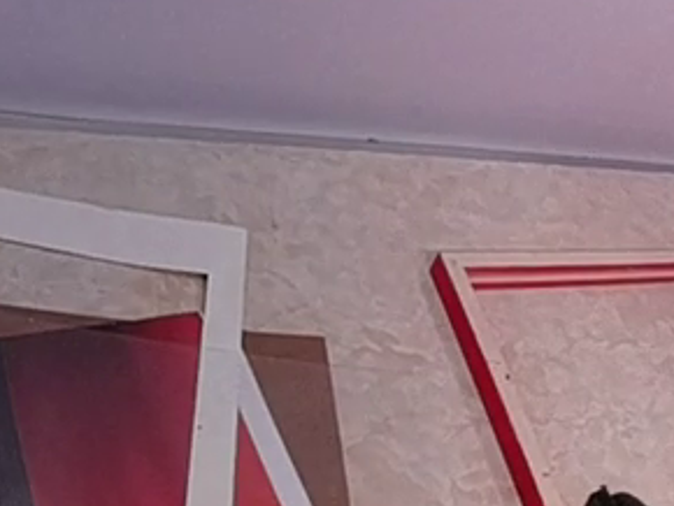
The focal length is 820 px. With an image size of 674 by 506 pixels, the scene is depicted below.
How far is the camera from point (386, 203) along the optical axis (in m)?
0.662

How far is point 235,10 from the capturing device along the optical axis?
23.78 inches

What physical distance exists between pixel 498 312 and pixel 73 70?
37.6 centimetres

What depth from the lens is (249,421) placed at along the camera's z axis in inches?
18.85

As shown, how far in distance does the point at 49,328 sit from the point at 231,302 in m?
0.120

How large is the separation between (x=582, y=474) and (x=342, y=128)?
0.360 metres

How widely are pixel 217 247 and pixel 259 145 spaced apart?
13.3cm

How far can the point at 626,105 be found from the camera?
0.789 m

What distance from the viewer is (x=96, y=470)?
0.425 meters

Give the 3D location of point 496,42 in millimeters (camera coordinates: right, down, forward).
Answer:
(141, -179, 691)

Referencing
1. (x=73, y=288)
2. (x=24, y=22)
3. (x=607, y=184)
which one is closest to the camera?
(x=73, y=288)

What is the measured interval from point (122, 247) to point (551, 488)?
0.321m

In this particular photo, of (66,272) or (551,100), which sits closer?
(66,272)

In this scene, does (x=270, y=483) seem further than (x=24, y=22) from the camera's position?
No

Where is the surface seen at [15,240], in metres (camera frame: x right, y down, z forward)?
(-0.214, -0.006, 0.519)

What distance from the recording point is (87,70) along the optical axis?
24.04 inches

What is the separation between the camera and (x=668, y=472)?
54.6 centimetres

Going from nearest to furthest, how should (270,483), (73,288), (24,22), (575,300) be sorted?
(270,483) < (73,288) < (24,22) < (575,300)

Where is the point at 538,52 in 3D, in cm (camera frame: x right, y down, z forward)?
(18.3, -17.6, 71.0)

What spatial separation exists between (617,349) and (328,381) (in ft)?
0.804

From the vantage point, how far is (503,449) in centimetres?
51.8

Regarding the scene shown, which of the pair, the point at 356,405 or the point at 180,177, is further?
the point at 180,177

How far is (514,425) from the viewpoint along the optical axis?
51.5cm
